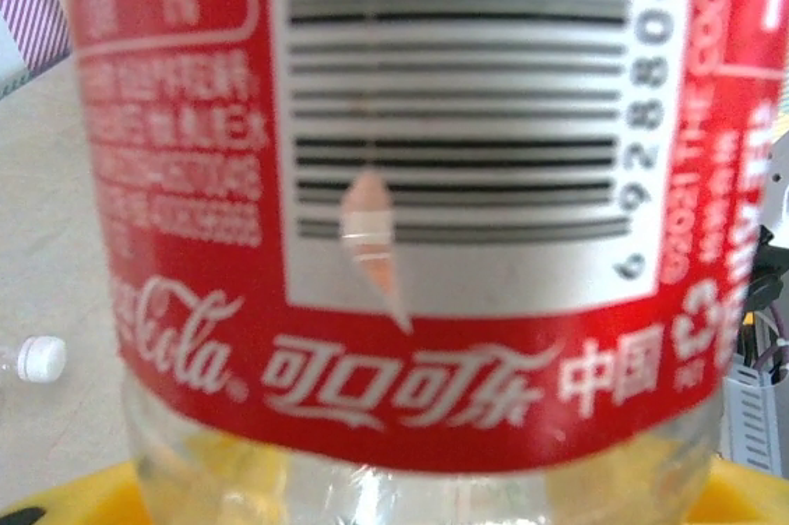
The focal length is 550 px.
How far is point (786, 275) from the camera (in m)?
0.593
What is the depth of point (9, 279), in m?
0.460
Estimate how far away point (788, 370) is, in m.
0.505
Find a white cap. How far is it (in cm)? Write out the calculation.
Position in the image: (39, 362)
Opposite edges: (41, 337), (41, 381)
Apparent span = 381 − 337 = 44 px
Real span ≈ 3.1 cm
Distance = focal length × real span / apparent span = 550 × 3.1 / 44 = 38.8 cm
